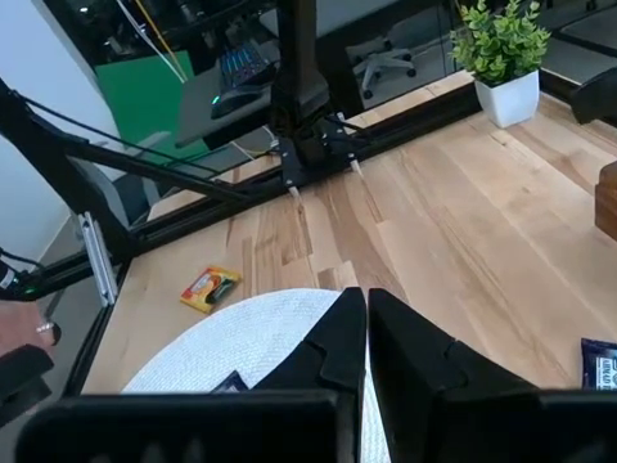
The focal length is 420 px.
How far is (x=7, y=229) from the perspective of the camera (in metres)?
2.80

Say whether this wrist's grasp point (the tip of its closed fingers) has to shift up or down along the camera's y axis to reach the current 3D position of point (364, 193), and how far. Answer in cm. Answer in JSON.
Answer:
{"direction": "up", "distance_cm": 7.3}

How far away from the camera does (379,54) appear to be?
349.0 cm

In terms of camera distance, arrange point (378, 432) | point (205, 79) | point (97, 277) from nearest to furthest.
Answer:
1. point (378, 432)
2. point (97, 277)
3. point (205, 79)

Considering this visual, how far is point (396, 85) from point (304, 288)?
3.07 meters

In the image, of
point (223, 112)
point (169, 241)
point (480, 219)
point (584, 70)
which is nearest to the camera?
point (480, 219)

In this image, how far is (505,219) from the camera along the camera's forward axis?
445mm

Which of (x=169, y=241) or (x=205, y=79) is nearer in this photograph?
(x=169, y=241)

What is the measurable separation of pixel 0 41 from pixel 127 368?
9.884 feet

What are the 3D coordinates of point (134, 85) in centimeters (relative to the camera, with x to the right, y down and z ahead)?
(-129.1, -108.5, 316.0)

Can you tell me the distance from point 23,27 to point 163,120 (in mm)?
993

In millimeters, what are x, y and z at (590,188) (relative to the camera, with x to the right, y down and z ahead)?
(303, -46, 428)

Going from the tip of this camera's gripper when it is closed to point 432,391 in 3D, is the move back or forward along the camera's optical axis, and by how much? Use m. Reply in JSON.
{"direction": "back", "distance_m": 0.051}

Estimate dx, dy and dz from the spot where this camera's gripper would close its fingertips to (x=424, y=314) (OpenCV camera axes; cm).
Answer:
(9.5, 6.1, 28.5)

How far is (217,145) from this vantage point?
0.96m

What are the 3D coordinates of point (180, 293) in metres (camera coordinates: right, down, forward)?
(-0.177, 0.086, 0.588)

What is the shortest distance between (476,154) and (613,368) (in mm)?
343

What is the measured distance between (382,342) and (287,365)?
26 mm

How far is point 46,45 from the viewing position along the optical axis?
2916 mm

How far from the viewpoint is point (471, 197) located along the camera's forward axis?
49.8 cm

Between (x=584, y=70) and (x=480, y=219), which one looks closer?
(x=480, y=219)

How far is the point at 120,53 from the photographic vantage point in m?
3.41

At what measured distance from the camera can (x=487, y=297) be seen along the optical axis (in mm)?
378

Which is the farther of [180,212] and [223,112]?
[223,112]

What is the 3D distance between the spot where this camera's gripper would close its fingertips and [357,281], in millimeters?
362

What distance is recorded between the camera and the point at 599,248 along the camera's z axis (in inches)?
14.47

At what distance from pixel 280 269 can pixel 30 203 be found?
2.97 m
